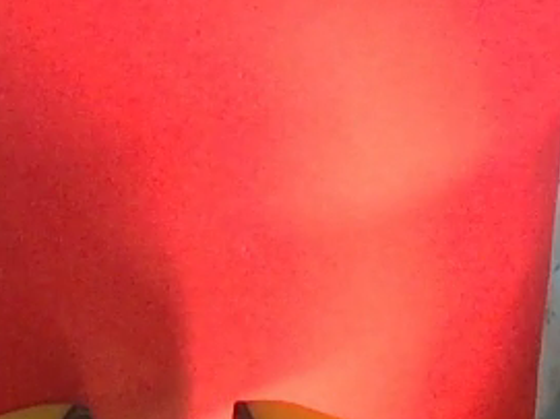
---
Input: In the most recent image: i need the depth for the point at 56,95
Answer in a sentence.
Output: The point at 56,95 lies at roughly 79 mm from the camera.
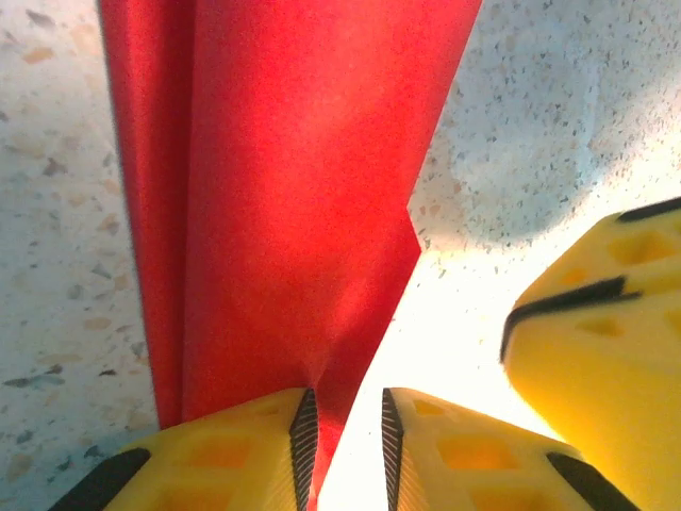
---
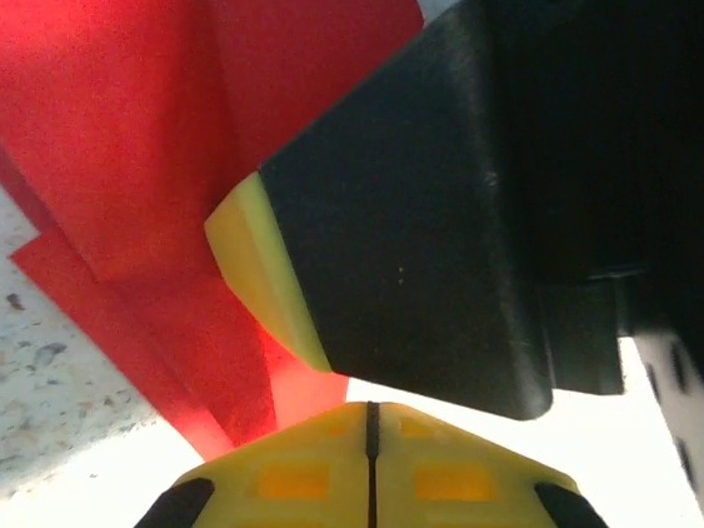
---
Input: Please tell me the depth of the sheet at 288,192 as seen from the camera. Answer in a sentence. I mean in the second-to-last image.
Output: Looking through the camera, the sheet at 288,192 is about 76 mm away.
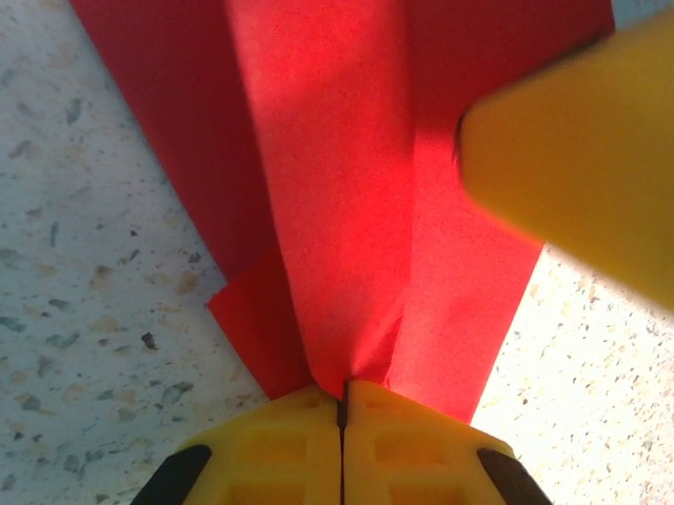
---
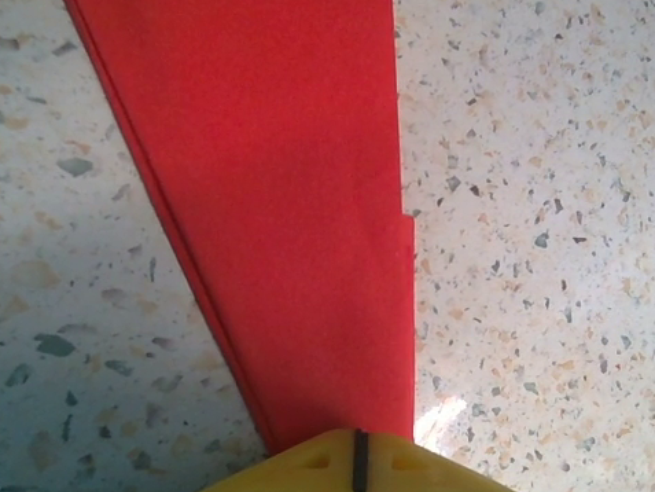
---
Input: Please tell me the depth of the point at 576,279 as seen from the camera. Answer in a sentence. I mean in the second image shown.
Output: Measured from the camera, the point at 576,279 is 80 mm away.
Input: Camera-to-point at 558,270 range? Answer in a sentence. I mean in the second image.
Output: The depth of the point at 558,270 is 84 mm.
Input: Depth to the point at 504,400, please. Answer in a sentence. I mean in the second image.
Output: The distance between the lens and the point at 504,400 is 155 mm.
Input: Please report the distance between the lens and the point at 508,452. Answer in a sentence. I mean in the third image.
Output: The point at 508,452 lies at roughly 70 mm from the camera.
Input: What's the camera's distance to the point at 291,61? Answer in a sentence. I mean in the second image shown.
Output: The point at 291,61 lies at roughly 69 mm from the camera.
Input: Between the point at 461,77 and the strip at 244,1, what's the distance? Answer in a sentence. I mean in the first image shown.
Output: The distance of the point at 461,77 from the strip at 244,1 is about 41 mm.
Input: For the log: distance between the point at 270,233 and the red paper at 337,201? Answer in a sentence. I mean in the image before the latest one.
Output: distance from the point at 270,233 to the red paper at 337,201 is roughly 13 mm
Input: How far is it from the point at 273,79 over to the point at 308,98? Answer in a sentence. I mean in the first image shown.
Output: Measured in 3D, the distance from the point at 273,79 to the point at 308,98 is 6 mm.
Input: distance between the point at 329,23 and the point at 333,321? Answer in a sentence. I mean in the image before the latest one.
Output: The distance of the point at 329,23 from the point at 333,321 is about 51 mm.
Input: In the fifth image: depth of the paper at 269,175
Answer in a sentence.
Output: Relative to the camera, the paper at 269,175 sits at a depth of 85 mm.
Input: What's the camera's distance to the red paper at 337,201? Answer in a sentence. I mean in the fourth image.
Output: The estimated depth of the red paper at 337,201 from the camera is 72 mm.
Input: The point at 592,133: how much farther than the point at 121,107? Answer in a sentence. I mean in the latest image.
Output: Compared with the point at 121,107, the point at 592,133 is farther from the lens by 45 mm.
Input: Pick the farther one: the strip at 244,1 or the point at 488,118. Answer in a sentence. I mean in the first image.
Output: Of the strip at 244,1 and the point at 488,118, the one farther from the camera is the point at 488,118.
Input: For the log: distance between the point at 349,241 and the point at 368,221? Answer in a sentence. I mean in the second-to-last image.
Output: The distance separating the point at 349,241 and the point at 368,221 is roughly 5 mm.
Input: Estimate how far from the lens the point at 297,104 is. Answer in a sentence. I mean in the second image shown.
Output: Along the camera's viewing axis, the point at 297,104 is 72 mm out.
